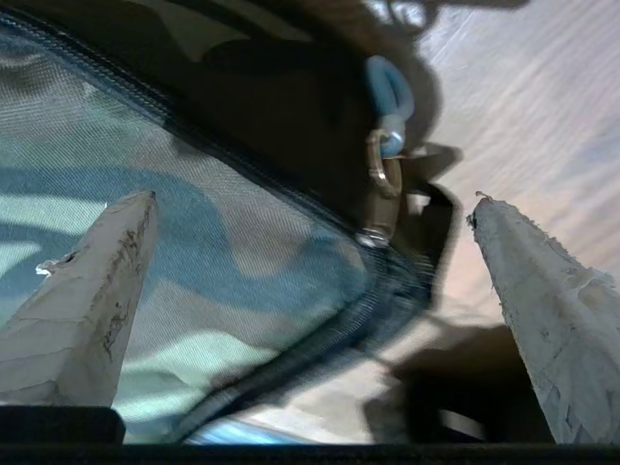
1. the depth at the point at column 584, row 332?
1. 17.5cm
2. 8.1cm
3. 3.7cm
2
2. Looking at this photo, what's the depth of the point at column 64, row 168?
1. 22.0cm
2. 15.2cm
2
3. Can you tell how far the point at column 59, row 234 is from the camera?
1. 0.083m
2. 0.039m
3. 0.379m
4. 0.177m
4
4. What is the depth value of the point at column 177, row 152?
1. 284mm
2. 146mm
2
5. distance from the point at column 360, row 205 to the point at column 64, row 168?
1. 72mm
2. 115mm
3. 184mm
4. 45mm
2
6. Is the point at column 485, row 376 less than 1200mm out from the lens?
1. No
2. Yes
2
